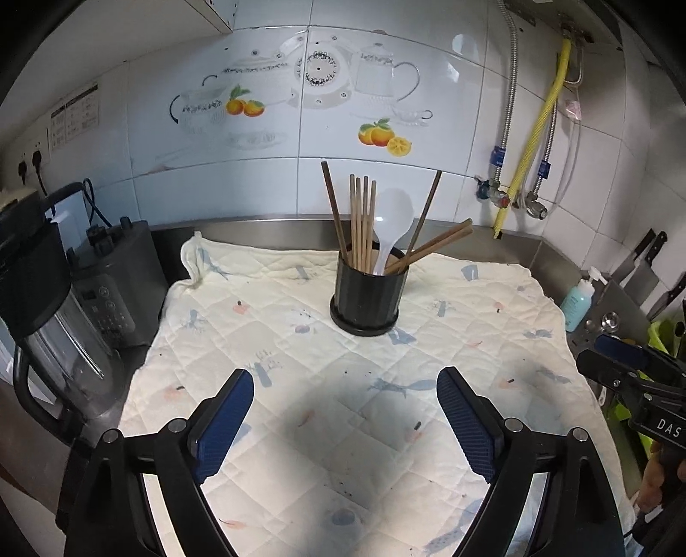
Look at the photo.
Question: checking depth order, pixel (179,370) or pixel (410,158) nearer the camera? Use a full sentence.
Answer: The nearer to the camera, of pixel (179,370) and pixel (410,158), is pixel (179,370).

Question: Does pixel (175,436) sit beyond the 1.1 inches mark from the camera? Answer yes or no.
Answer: yes

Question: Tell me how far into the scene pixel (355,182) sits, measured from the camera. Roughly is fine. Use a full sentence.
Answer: The distance from the camera to pixel (355,182) is 16 inches.

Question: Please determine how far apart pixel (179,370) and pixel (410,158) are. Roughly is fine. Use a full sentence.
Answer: Pixel (410,158) lies at a distance from pixel (179,370) of about 20 inches.

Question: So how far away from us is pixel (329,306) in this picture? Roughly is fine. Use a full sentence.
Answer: The camera sees pixel (329,306) at a depth of 18 inches.

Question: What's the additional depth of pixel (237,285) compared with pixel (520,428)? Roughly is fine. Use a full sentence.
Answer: The difference in camera distance, pixel (237,285) minus pixel (520,428), is 16 inches.

